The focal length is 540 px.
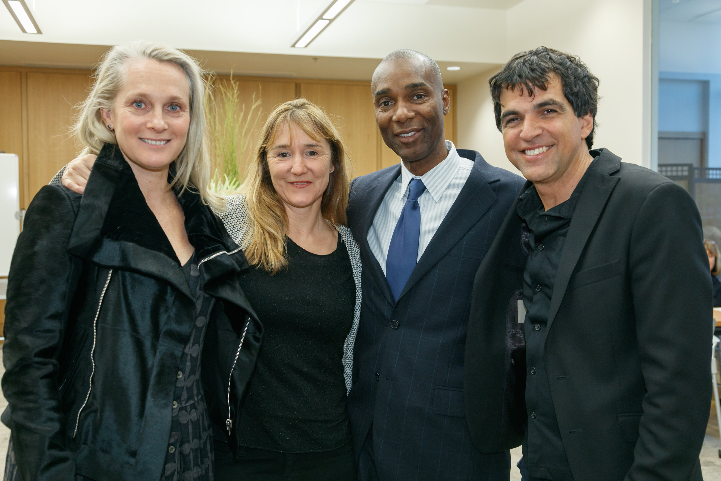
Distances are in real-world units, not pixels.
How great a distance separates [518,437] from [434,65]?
1.41 m

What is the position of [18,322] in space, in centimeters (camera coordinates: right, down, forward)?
(-82, 20, 130)

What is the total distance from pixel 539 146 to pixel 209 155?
3.54 ft

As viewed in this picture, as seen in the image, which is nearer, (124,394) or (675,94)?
(124,394)

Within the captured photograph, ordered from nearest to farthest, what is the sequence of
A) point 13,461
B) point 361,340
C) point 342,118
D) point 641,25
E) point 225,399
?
point 13,461 < point 225,399 < point 361,340 < point 641,25 < point 342,118

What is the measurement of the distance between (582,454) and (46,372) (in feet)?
4.43

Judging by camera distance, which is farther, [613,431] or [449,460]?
[449,460]

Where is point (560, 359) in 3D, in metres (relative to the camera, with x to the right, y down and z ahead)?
(0.53, 0.32, 1.45)

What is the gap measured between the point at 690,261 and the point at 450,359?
0.78 meters

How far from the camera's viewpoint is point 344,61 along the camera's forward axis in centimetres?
673

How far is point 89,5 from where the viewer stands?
5707 mm

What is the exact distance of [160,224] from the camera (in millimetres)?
1619

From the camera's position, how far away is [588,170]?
1.53 m

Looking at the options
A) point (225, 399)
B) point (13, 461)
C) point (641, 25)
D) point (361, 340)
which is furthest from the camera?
point (641, 25)

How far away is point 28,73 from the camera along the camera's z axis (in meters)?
6.93

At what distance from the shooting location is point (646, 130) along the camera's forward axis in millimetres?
4910

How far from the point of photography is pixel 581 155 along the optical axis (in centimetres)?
161

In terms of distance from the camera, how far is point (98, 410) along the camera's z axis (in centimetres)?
139

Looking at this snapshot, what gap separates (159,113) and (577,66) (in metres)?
1.23

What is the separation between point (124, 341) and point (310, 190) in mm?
834

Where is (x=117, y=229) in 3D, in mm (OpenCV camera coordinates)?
(-652, -30, 1454)

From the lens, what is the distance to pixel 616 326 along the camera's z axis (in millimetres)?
1372

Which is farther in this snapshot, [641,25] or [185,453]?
[641,25]
